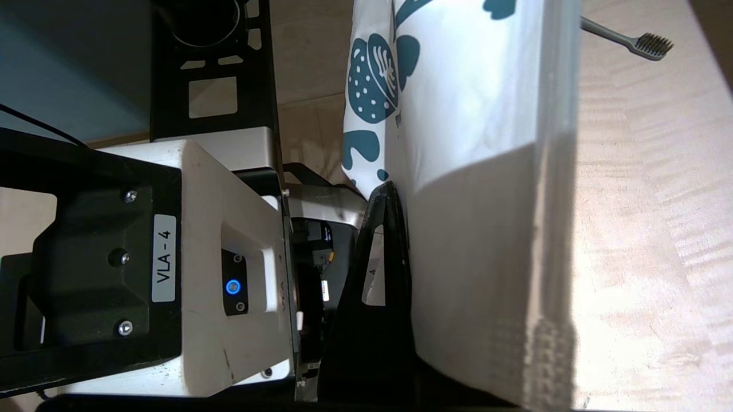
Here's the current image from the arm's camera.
### Please report the distance between the lens and pixel (59, 42).
(A) 2.629 meters
(B) 0.428 meters
(C) 1.435 meters
(D) 0.784 meters
D

### Where along the depth axis is pixel (310, 240), counting from the camera?
(A) 1.404 meters
(B) 0.831 meters
B

### From pixel (310, 240), how far is pixel (208, 306)?
(A) 0.089 meters
(B) 0.171 meters
(C) 0.329 meters
(D) 0.631 meters
D

### I want to know how far pixel (596, 235) is from the camera.
(A) 0.096 meters
(B) 0.256 meters
(C) 0.157 meters
B

### From this vantage point, how far off is pixel (208, 306)?
(A) 0.374 meters
(B) 0.202 meters
B

### What's the depth of pixel (639, 218) in this frame?
(A) 2.074 meters
(B) 0.516 meters
(C) 0.257 meters
(D) 1.034 meters
C

